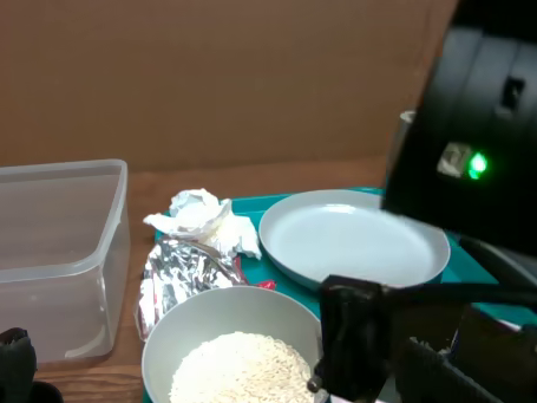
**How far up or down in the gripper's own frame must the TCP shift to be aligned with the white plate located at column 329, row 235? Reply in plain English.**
The up/down move of the end effector in its own frame that lines it up with the white plate located at column 329, row 235 is 13.8 cm down.

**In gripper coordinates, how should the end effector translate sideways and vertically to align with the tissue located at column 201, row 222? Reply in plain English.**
The in-plane displacement from the gripper axis to the tissue located at column 201, row 222 amounts to 1.7 cm to the left and 10.6 cm down.

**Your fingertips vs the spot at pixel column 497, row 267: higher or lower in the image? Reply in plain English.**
The fingertips are lower in the image.

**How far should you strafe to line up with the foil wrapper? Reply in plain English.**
The horizontal offset in the image from the tool tip to the foil wrapper is 2.5 cm to the left.

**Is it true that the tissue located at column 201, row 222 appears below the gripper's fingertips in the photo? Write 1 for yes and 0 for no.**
0.

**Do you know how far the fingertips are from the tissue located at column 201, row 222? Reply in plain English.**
The tissue located at column 201, row 222 sits 29.4 cm from the gripper's fingertips.

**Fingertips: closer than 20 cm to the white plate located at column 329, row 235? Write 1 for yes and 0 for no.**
0

